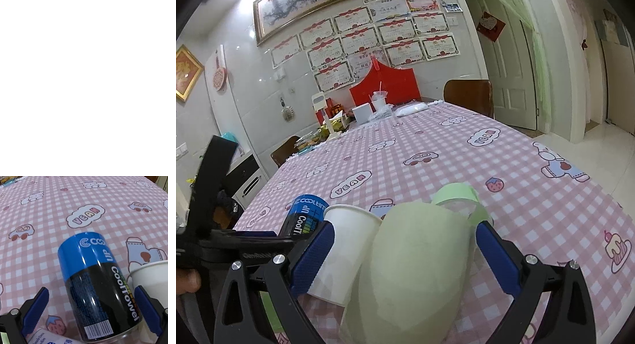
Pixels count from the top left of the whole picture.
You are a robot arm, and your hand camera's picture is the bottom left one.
<question>What is the distance between the blue-and-black can @ (x=99, y=286) and the pink checked tablecloth @ (x=52, y=210), measured point to point? Round it.</question>
<answer>9 in</answer>
<question>The white paper cup @ (x=160, y=282) is how far from the camera? Round it.</question>
<answer>4 in</answer>
<question>Quick check: width of the blue-and-black can @ (x=99, y=286)? Round it.</question>
<answer>2 in</answer>
<question>What's the camera depth reading for the blue-and-black can @ (x=99, y=286)? Round it.</question>
<answer>4 in</answer>
